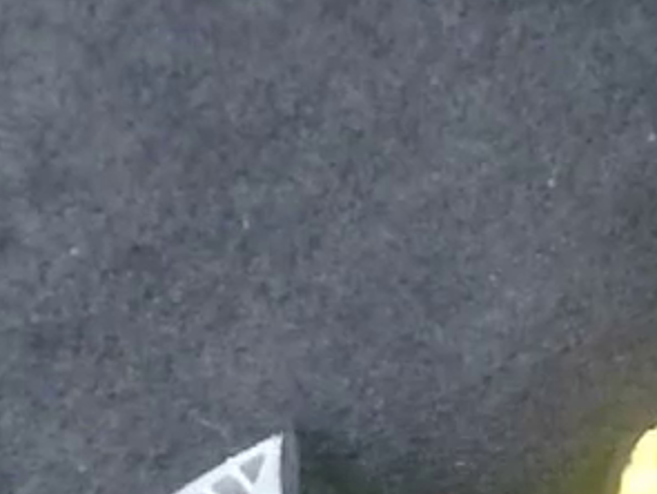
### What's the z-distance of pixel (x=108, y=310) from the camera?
124 millimetres

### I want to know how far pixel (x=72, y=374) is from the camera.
124 millimetres

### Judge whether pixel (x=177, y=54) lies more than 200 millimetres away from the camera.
No

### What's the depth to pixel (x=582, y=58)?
121 millimetres

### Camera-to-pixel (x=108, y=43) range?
120 millimetres

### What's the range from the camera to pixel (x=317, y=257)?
123 millimetres

